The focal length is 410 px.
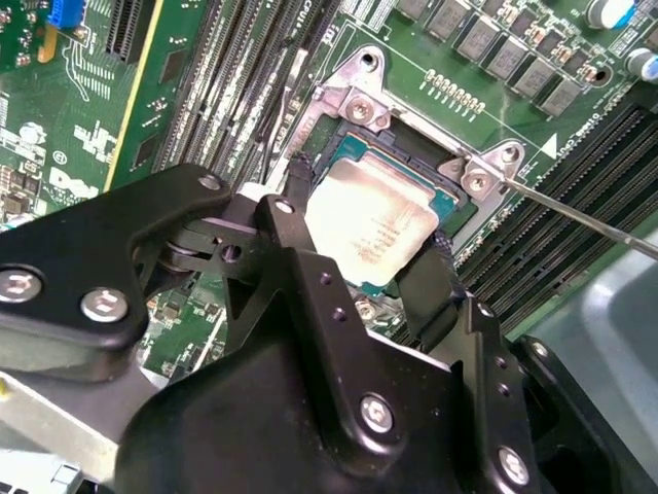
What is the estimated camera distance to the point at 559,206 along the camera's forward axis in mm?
139

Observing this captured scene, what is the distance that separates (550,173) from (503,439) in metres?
0.100

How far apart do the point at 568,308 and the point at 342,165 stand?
0.110m

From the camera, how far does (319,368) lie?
2.64 inches

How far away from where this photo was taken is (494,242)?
0.500 feet

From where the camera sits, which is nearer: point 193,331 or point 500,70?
point 500,70

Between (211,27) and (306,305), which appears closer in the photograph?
(306,305)

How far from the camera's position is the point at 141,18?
4.57 inches

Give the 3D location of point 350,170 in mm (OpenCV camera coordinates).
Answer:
(8, -25, 137)

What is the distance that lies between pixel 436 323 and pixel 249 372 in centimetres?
7.0

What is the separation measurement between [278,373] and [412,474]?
2.7cm

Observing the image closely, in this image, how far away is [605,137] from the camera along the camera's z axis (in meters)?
0.125

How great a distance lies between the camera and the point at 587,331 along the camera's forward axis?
0.505ft

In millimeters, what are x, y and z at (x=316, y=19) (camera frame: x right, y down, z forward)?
(-3, -66, 119)

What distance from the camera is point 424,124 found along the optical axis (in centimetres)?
13.0

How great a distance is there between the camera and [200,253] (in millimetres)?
104

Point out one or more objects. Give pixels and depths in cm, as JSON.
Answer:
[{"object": "chip", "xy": [374, 235], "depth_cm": 14.9}, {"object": "socket", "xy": [355, 108], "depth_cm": 12.7}, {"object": "lever", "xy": [576, 215], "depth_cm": 14.1}]

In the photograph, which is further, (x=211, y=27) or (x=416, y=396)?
(x=211, y=27)
